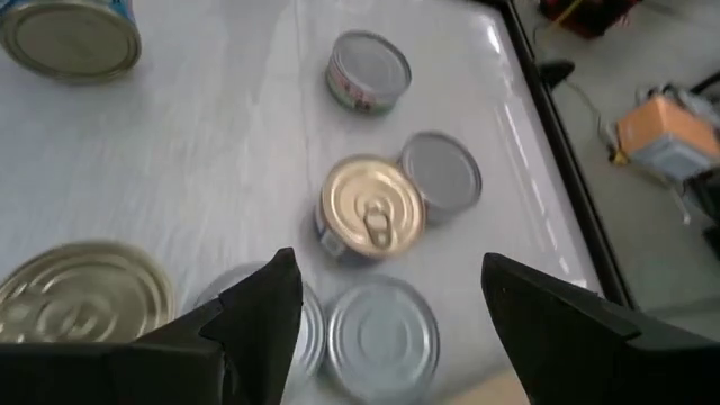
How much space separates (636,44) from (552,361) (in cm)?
370.4

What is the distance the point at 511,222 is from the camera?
1.273 ft

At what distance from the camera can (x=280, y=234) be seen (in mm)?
291

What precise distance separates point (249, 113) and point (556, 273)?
1.139 feet

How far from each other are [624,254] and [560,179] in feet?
5.415

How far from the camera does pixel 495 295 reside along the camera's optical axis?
0.324 ft

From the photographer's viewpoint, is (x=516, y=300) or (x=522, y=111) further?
(x=522, y=111)

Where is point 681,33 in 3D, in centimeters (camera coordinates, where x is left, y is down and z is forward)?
(-286.8, -155.3, 326.1)

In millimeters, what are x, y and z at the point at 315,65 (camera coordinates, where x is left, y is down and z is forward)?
(52, -147, 383)

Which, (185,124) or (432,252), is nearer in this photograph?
(185,124)

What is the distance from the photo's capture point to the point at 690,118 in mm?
2063

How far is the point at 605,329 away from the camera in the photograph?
6.1cm

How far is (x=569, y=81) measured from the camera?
2.241 metres

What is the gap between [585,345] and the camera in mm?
65

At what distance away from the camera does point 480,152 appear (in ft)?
1.372

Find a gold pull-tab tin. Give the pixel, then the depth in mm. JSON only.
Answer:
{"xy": [371, 210], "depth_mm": 279}

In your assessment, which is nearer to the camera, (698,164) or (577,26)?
(698,164)

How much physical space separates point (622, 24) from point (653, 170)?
1554mm
